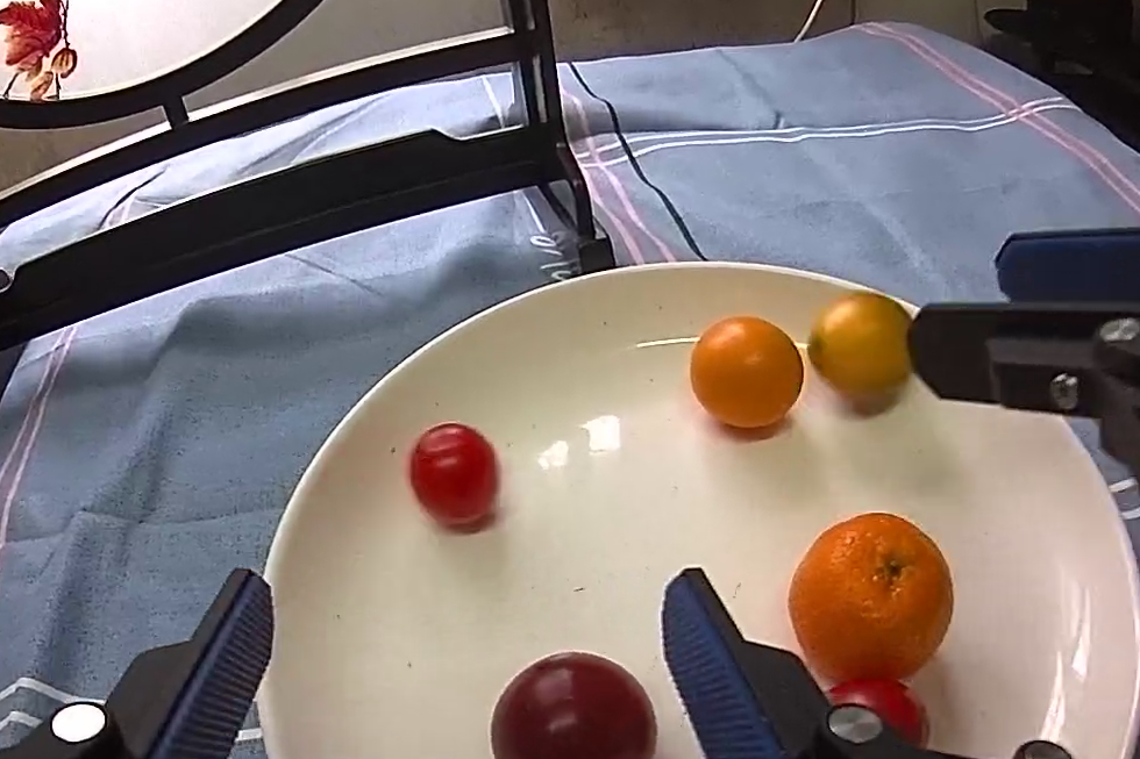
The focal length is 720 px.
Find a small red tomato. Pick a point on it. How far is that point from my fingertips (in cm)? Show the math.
Where the fingertips would meet: at (464, 589), depth ≈ 13.1 cm
Small red tomato: at (454, 473), depth ≈ 20.8 cm
Ahead = object depth − fingertip depth = 20.8 − 13.1 = 7.7 cm
Right of the fingertips ≈ -0.3 cm
Down from the fingertips ≈ -1.4 cm
Straight-line distance = √(ahead² + right² + down²) = √(7.7² + (-0.3)² + (-1.4)²) = 7.8 cm
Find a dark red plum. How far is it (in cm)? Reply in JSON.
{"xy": [572, 729], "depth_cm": 14.1}
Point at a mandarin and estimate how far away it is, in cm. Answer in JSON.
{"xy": [873, 599], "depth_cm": 14.5}
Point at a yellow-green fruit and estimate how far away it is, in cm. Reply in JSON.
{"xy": [861, 343], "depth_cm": 21.1}
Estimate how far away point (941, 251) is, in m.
0.30
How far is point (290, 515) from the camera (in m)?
0.21
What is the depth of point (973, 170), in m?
0.34
